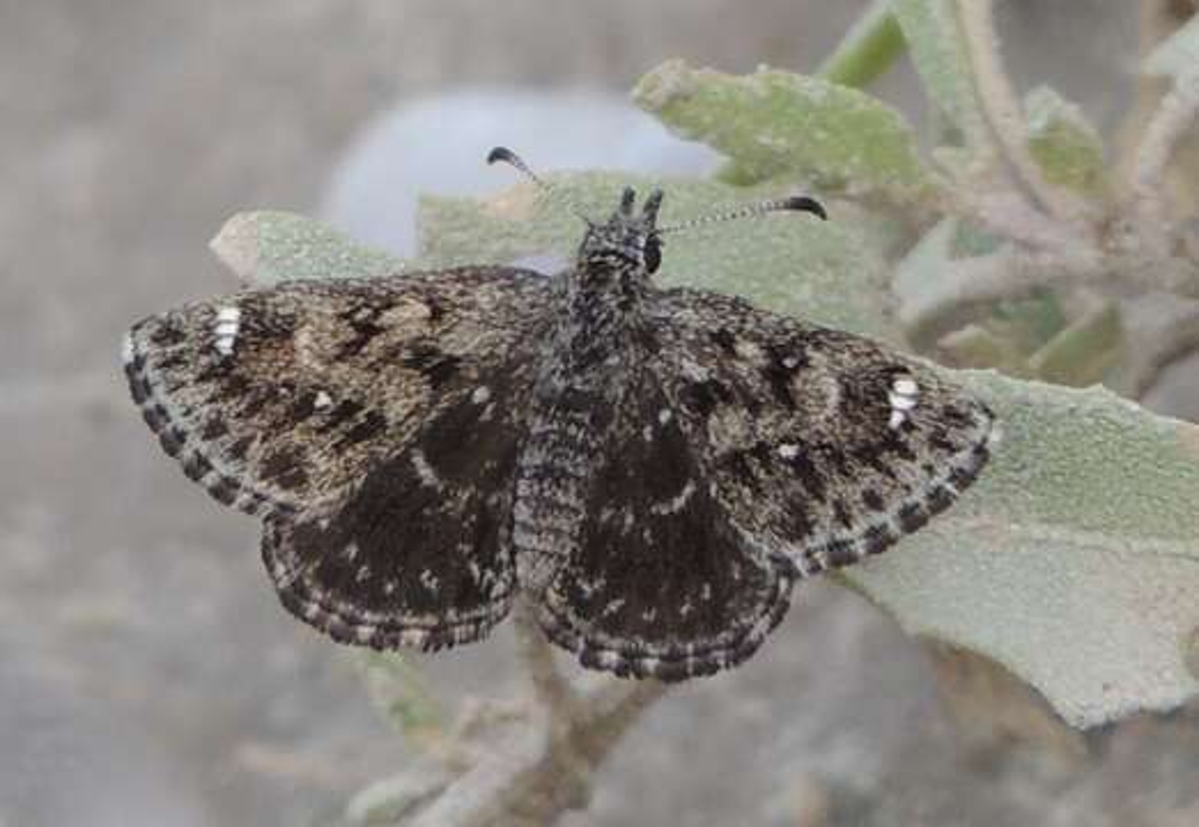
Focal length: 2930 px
> Give me the range from the camera to the fuzzy green leaf at (x=791, y=129). In cm, please.
Approx. 8.8cm.
> Not the pixel distance, the real one: how far is the fuzzy green leaf at (x=791, y=129) from the butterfly at (x=550, y=446) in cm?
Approx. 1.2cm.
> How far away does the butterfly at (x=550, y=446) sit from the point where this was shot in cm?
Approx. 8.8cm.
> Report the longest visible dimension of the butterfly at (x=550, y=446). In cm, please.
Approx. 2.5cm.
